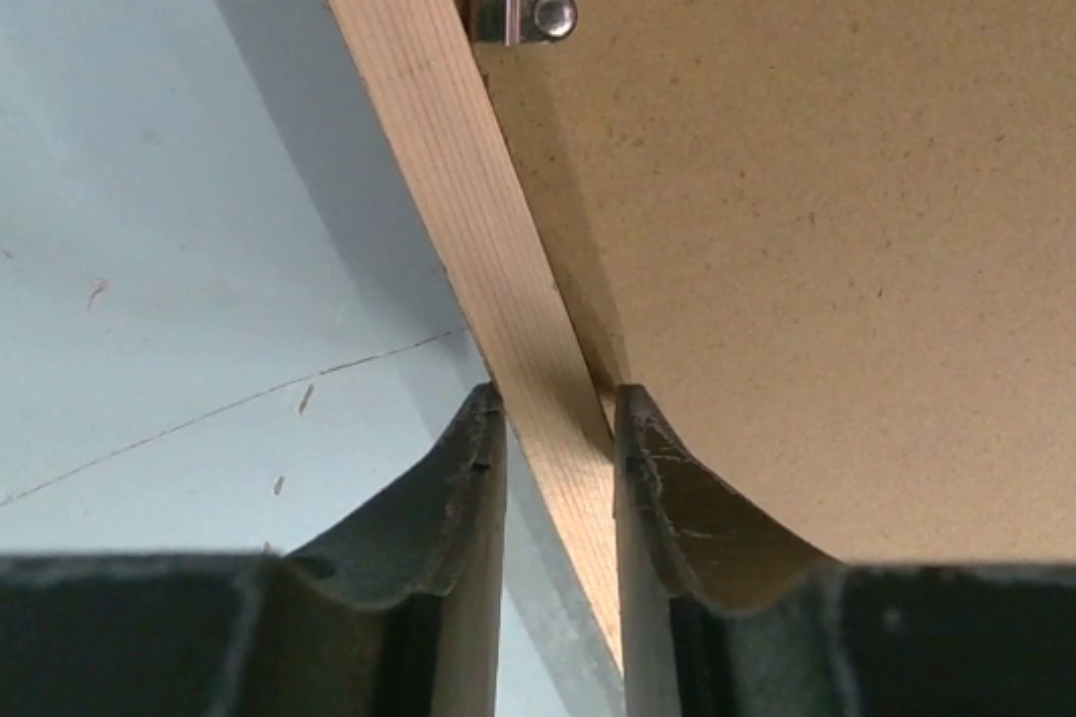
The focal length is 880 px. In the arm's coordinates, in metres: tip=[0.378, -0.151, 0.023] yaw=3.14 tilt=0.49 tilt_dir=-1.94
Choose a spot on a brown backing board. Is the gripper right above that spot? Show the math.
Brown backing board: at (965, 132)
Where the gripper would land: (566, 408)
Gap right in the picture ≈ 0.071 m
Gap up in the picture ≈ 0.043 m
Picture right, in the arm's axes = (cos(yaw), sin(yaw)) = (cos(3.14), sin(3.14)) = (-1.000, 0.002)
Picture up, in the arm's axes = (-sin(yaw), cos(yaw)) = (-0.002, -1.000)
Move = gap right · picture right + gap up · picture up = 0.071 · (-1.000, 0.002) + 0.043 · (-0.002, -1.000) = (-0.071, -0.043) m
Target = tip + move = (0.378, -0.151) + (-0.071, -0.043) = (0.307, -0.194) m
Length of the move = √((-0.071)² + (-0.043)²) = 0.083 m
Lined up (within 0.02 m)? 0.083 ≥ 0.02, so no
